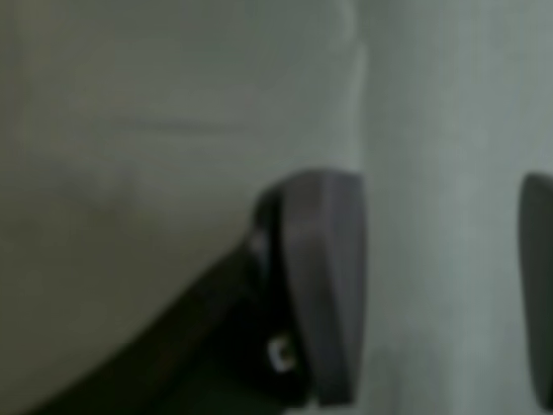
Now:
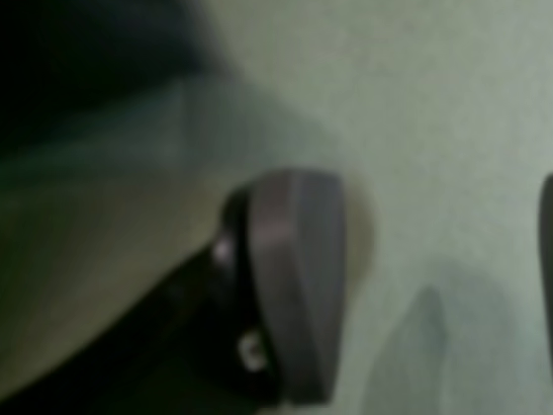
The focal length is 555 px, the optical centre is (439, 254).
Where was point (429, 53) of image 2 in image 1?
out of view
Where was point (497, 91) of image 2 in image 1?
out of view
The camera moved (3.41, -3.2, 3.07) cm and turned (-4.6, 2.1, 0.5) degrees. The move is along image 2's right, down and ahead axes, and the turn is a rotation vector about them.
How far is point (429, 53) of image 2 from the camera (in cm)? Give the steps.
Match in image 1: out of view, so can't triangulate
Depth ≈ 15.2 cm
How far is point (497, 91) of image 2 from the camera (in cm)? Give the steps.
Match in image 1: out of view, so can't triangulate
Depth ≈ 15.8 cm
